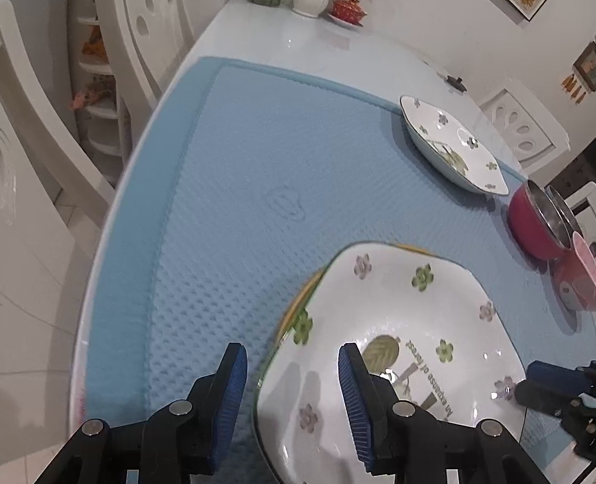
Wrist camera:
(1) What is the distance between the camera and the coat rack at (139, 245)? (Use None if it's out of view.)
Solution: None
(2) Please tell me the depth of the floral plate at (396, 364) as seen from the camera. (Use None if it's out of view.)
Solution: The distance between the lens and the floral plate at (396, 364) is 15.6 cm.
